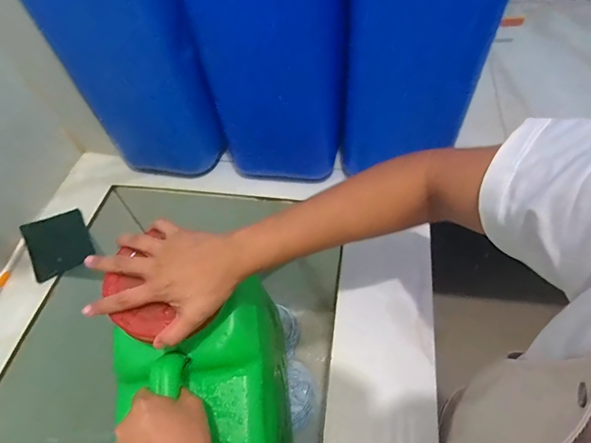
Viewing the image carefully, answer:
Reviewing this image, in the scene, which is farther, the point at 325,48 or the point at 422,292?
the point at 422,292

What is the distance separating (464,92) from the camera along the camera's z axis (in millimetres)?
436

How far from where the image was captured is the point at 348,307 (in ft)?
1.679

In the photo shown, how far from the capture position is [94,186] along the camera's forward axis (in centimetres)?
67.7

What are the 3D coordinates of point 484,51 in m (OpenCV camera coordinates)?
(0.207, -0.186, 0.400)

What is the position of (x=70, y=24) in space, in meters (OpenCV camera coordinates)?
(-0.269, -0.237, 0.484)

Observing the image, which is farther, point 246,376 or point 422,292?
point 422,292

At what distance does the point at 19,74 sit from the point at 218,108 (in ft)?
0.957

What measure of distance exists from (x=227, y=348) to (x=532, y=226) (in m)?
0.338

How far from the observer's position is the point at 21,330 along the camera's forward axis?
542 millimetres

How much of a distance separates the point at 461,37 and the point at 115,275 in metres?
0.441

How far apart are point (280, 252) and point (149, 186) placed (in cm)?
39.0

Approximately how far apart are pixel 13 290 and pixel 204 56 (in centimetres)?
41.7

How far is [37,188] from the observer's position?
659 millimetres

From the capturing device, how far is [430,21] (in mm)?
393

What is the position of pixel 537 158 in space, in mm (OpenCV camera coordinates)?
(159, -41, 237)

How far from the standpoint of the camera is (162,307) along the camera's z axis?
1.305 feet

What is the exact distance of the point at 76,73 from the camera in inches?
21.26

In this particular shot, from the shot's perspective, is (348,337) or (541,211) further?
(348,337)

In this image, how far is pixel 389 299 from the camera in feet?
1.665

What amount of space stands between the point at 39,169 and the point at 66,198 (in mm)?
59

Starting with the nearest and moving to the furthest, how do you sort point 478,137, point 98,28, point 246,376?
point 246,376 < point 98,28 < point 478,137

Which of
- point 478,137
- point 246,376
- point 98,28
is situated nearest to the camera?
point 246,376
